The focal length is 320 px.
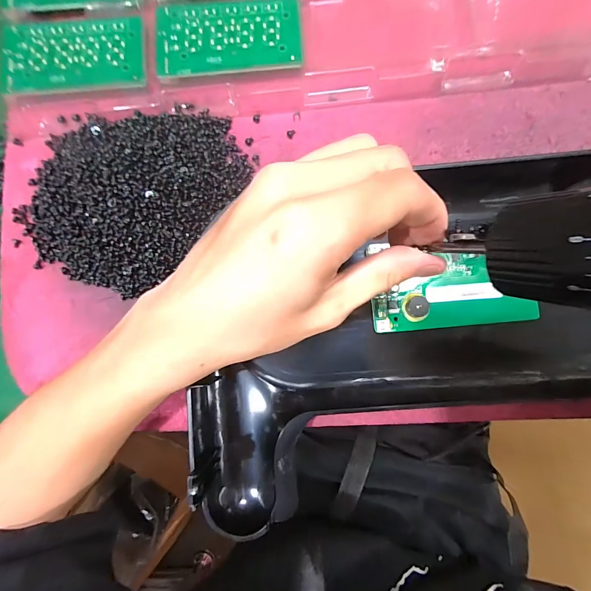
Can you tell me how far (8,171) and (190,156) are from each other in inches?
5.55

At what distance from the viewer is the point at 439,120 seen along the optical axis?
238 mm

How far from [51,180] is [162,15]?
14.6 cm

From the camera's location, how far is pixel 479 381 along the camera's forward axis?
8.43 inches

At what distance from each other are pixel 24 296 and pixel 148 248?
0.101m

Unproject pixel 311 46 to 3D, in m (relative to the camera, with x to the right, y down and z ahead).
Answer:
(0.011, -0.182, 0.243)

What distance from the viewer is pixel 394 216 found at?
114 millimetres

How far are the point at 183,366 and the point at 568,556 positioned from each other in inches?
24.54

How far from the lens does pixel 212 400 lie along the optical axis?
20.7 cm

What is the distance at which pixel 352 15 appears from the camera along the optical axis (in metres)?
0.250

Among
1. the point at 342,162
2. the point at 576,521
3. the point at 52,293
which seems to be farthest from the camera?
the point at 576,521

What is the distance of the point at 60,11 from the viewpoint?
24.8 centimetres

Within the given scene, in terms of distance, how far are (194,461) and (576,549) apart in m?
0.575

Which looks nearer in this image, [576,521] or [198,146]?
[198,146]

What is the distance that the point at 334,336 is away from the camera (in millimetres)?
234

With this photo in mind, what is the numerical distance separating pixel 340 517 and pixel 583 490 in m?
0.372

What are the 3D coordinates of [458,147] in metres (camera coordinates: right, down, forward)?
(0.118, -0.107, 0.238)

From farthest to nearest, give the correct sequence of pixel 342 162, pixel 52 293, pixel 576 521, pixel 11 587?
pixel 576 521 → pixel 52 293 → pixel 11 587 → pixel 342 162

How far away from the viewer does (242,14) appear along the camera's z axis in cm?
24.5

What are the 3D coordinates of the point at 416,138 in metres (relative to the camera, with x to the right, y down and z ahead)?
(0.088, -0.113, 0.238)

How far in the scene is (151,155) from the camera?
224 mm

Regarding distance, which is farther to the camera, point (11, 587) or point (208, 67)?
point (208, 67)
